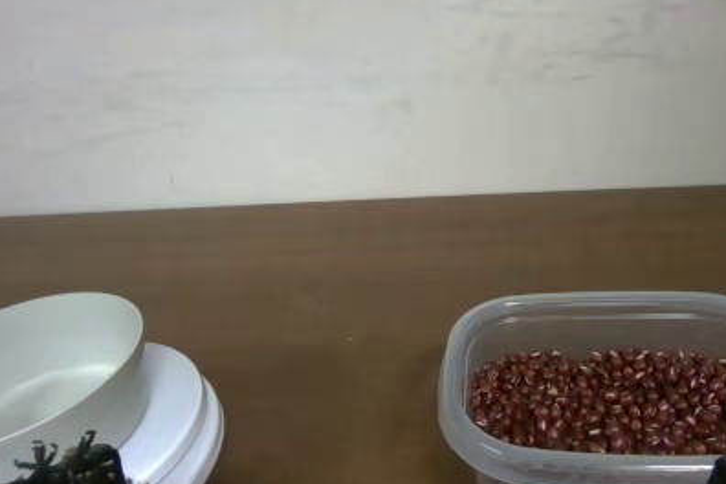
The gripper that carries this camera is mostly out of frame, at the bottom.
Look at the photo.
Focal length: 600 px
- Looking down the gripper's axis, how far ahead of the tips is the scale at (171, 448)?
- Along the gripper's pointing direction, the scale at (171, 448) lies ahead of the fingertips by 16 centimeters.
- What's the lateral misalignment of the scale at (171, 448) relative to the jaws?
- Measured sideways from the fingers, the position of the scale at (171, 448) is 12 centimeters to the left.
